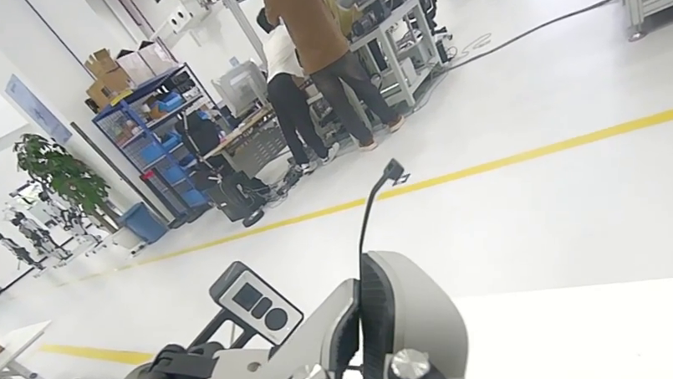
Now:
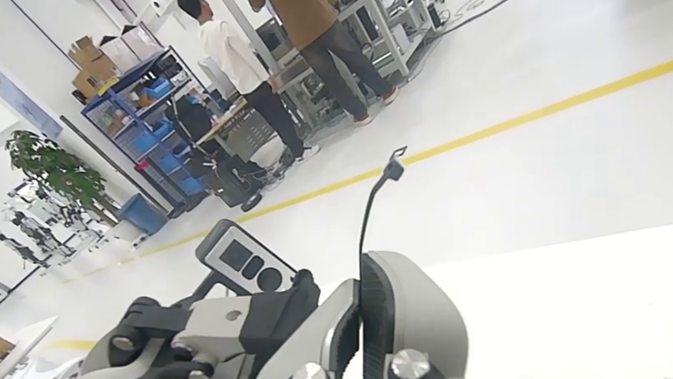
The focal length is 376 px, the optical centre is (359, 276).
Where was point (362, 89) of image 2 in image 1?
[369, 116]
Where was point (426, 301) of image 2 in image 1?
moved
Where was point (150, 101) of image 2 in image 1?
[161, 114]
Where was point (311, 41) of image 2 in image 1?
[322, 68]
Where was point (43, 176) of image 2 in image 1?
[47, 179]
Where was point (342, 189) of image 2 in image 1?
[344, 211]
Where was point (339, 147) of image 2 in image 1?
[344, 170]
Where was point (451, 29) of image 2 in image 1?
[458, 65]
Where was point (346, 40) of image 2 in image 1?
[356, 69]
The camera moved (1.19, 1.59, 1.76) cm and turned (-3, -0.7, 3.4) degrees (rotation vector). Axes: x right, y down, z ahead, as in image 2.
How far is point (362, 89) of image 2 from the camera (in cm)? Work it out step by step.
Match in image 1: (369, 116)
Lens distortion: small
Without the rotation = (369, 116) rotated by (3, 0.7, -3.4) degrees = (364, 92)
Parallax in y = 92 - 89 = 3 px, too small to triangulate
Depth by eye ≈ 355.8 cm
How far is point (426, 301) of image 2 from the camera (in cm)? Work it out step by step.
Match in image 1: it moved, so can't triangulate
Depth by eye ≈ 10.3 cm
